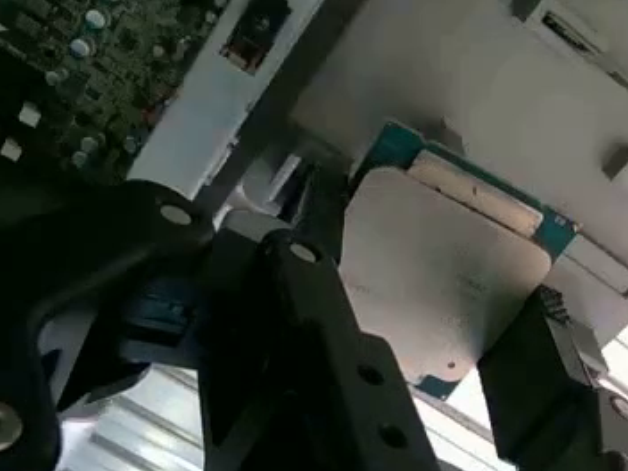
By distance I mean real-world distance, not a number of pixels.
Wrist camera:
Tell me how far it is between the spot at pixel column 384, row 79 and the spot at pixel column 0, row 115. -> 18.1 centimetres
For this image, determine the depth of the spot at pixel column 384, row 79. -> 33.5 centimetres
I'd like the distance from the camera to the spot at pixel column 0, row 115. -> 35.0 centimetres
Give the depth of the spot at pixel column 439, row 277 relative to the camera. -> 14.4 centimetres
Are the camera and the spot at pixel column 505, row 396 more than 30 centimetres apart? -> No
